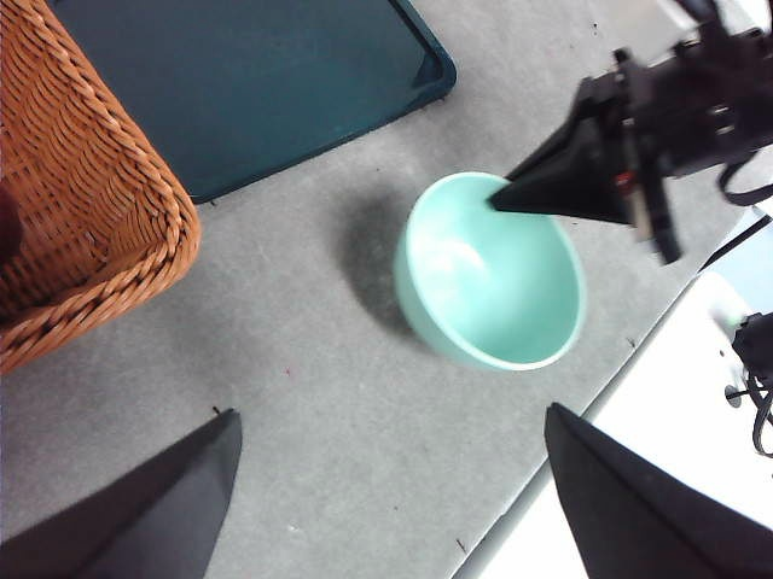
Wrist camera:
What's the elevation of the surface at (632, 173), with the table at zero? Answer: 135 mm
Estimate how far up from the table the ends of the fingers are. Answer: 188 mm
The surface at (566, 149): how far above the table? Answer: 102 mm
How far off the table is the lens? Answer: 301 mm
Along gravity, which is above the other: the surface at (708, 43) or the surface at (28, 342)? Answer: the surface at (708, 43)
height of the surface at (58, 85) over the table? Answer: 51 mm
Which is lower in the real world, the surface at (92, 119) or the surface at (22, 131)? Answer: the surface at (22, 131)
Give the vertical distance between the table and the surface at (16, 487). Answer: 0 mm
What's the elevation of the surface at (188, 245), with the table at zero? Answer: 62 mm
